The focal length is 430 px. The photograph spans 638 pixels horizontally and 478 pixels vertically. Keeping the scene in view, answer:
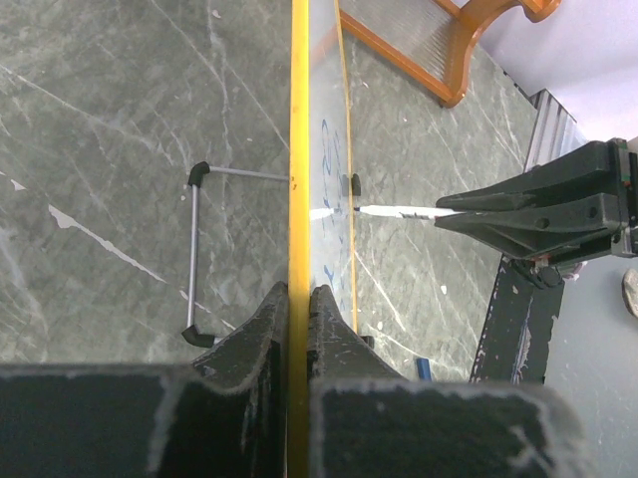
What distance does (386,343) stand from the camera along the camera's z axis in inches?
17.10

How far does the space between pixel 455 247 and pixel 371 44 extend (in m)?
0.27

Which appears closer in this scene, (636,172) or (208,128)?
(636,172)

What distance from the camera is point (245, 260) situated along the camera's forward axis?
0.38 metres

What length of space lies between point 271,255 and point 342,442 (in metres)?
0.37

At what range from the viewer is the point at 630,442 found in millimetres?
603

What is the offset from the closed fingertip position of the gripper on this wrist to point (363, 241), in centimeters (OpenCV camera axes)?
(5.2, -1.6, 30.7)

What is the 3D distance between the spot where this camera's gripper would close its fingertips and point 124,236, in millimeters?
236

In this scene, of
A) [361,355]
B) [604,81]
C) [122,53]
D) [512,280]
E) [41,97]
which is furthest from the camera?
[604,81]

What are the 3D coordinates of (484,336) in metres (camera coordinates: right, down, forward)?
(0.198, 0.116, 0.509)

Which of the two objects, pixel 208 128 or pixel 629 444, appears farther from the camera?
pixel 629 444

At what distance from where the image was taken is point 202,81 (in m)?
0.41

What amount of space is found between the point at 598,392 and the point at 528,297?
18.0cm

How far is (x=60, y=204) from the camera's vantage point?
1.038 feet

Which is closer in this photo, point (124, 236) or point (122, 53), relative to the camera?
point (124, 236)

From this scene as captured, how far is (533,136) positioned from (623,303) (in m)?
0.31

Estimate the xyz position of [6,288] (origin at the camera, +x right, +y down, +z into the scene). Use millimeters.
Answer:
(-209, 33, 286)

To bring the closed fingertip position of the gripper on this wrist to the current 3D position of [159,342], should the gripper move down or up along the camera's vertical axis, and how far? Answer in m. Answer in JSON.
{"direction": "down", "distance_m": 0.060}

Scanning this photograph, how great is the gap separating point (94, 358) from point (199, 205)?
0.14m

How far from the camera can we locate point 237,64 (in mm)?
434

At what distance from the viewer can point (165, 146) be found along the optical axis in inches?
14.60

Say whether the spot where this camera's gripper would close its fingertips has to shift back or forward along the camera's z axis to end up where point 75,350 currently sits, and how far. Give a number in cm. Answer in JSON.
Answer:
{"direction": "forward", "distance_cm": 14.7}

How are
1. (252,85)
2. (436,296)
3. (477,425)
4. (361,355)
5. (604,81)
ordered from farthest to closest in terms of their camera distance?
(604,81)
(436,296)
(252,85)
(361,355)
(477,425)

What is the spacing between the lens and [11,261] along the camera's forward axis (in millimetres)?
291

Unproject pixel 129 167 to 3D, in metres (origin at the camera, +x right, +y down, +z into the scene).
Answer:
(-0.154, -0.058, 0.350)

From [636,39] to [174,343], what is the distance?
2.545 ft

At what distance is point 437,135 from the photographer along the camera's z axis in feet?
1.87
